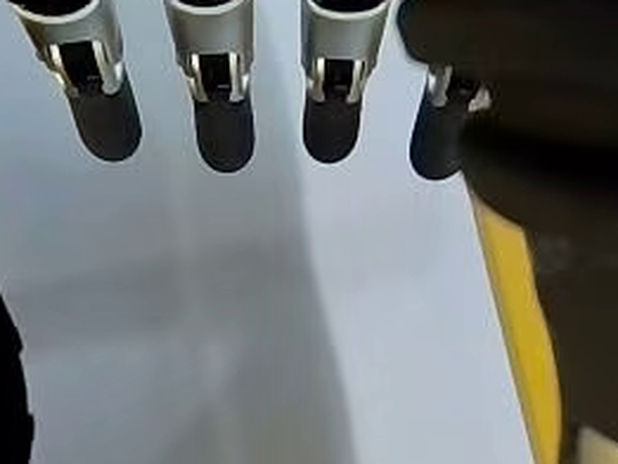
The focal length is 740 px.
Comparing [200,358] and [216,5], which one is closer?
[216,5]

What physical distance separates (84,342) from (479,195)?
0.66 metres

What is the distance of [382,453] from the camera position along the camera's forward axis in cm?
69.9

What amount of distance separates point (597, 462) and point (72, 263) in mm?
676

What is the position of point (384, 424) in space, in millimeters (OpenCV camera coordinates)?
(74, 188, 707)

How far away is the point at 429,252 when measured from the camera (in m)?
0.76

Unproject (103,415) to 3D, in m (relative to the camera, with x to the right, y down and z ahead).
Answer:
(-0.192, 0.170, 0.664)

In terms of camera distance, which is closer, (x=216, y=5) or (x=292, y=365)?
(x=216, y=5)

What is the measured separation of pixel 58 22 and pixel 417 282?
63.4cm

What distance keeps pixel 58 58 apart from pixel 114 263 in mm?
569

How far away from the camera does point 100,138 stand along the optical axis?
0.571ft

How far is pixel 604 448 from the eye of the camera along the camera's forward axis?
6.6 centimetres

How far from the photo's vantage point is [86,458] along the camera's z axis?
2.137 ft

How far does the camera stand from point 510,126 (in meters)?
0.07

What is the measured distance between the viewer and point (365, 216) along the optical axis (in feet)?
2.48

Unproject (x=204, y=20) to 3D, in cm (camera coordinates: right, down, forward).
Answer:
(-2.2, -4.3, 16.3)

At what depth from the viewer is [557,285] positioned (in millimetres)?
66

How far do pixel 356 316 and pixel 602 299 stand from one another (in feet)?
2.21

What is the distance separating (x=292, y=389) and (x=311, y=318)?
0.237 feet

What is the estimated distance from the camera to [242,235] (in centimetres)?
72.9
